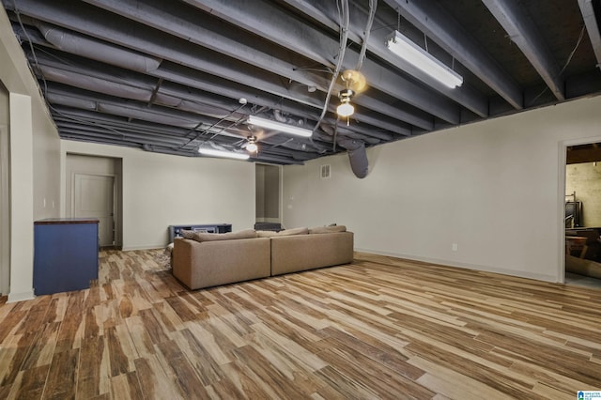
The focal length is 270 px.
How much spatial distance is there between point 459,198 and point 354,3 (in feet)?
13.2

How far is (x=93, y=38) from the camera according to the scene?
8.41 feet

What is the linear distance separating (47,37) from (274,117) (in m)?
2.71

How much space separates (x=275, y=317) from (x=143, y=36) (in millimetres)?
2945

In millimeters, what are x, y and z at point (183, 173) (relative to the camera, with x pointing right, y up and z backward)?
(-3286, 752, -7488)

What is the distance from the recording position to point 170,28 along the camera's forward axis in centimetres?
222

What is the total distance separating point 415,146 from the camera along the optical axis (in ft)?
18.6

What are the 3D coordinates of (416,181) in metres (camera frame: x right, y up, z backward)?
(2.45, 0.39, -5.62)

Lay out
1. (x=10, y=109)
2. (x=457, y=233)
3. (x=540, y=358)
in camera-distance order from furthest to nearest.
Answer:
(x=457, y=233) → (x=10, y=109) → (x=540, y=358)

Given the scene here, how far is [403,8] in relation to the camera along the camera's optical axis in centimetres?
206

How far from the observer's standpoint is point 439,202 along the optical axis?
5238mm

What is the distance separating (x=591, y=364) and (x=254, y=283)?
3.40 metres

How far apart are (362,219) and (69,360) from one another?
5.77m

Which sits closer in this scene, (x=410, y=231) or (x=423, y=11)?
(x=423, y=11)

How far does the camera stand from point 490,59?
3.24 metres

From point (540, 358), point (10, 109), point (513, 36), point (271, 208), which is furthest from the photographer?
point (271, 208)

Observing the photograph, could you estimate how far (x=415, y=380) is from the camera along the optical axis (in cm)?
170

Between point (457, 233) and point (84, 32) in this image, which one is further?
point (457, 233)

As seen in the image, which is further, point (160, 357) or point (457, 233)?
point (457, 233)

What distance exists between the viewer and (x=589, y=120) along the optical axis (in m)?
3.71

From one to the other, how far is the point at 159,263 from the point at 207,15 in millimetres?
4469

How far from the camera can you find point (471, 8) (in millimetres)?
2447

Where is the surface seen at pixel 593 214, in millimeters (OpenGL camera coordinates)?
(7366, -365, -6688)
